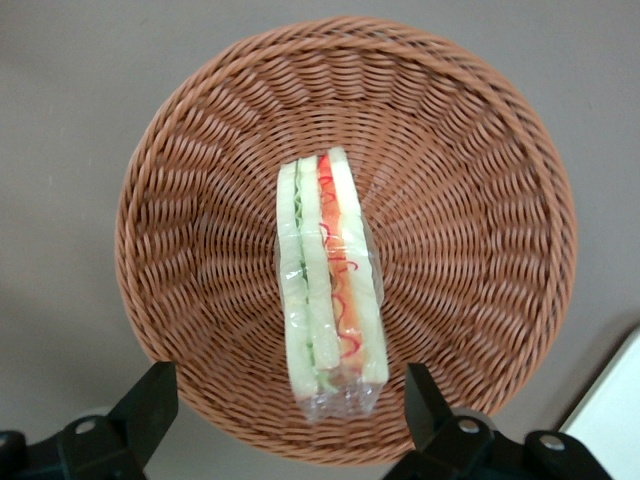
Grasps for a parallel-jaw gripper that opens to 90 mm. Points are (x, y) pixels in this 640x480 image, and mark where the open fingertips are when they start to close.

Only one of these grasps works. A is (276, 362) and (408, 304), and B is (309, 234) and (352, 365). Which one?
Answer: A

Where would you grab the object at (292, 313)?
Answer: [[262, 316], [403, 288]]

